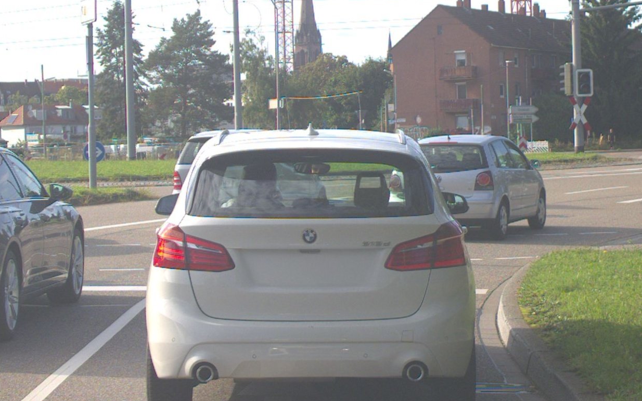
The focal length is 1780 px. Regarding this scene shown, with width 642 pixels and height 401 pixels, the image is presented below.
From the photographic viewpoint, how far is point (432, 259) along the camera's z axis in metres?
8.96

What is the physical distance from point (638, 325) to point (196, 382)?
14.0 feet

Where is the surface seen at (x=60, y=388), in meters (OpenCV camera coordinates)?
(-1.58, 1.13, 10.85)

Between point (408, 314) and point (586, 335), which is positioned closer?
point (408, 314)

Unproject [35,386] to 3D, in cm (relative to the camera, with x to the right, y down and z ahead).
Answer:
(-176, 113, 1099)

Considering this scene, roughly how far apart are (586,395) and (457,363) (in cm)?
106

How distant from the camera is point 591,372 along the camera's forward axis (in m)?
10.3

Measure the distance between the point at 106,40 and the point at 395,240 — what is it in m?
30.0

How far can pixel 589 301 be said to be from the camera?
14.0 m

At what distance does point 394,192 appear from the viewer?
8.99m

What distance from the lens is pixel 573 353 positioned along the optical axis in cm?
1116

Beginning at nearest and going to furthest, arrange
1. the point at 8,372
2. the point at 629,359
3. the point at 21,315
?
the point at 629,359, the point at 8,372, the point at 21,315

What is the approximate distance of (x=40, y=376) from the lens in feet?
37.6

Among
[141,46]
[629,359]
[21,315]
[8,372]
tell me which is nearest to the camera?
[629,359]

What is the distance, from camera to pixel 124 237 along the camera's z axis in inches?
1015

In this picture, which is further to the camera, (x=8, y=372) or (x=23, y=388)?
(x=8, y=372)

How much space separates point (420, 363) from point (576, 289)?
240 inches

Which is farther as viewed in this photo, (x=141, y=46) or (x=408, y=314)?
(x=141, y=46)

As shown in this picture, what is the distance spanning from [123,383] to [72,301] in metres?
4.72

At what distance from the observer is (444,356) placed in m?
8.91

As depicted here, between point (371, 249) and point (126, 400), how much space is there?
7.13 feet

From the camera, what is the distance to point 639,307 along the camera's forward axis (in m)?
13.5

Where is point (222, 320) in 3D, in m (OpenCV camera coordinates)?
(-0.49, 0.60, 8.94)
